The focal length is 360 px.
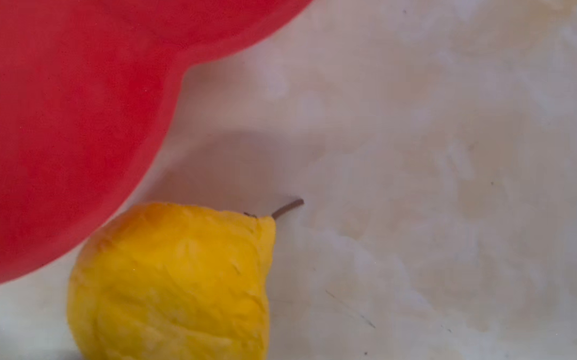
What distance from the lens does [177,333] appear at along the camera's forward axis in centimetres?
7.3

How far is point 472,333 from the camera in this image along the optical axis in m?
0.148

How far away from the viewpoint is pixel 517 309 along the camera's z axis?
153mm

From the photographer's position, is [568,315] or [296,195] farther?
[568,315]

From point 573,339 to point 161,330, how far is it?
6.36 inches

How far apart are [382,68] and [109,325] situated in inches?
4.80

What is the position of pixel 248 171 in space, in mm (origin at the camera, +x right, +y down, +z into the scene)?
(-15, -3, 128)

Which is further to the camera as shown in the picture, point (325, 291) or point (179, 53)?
point (325, 291)

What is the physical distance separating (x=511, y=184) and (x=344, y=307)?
0.079m

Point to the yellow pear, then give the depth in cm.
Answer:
(172, 320), 7.3 cm

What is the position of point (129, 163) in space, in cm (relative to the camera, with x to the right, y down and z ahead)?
(-3.3, -0.3, 7.0)

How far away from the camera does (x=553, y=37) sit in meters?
0.162

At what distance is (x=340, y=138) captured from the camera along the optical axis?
0.450 feet

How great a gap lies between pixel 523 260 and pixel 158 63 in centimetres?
15.0

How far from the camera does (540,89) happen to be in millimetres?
160

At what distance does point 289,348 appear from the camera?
5.08 inches

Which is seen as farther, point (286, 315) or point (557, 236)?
point (557, 236)

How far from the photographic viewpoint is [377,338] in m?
0.138
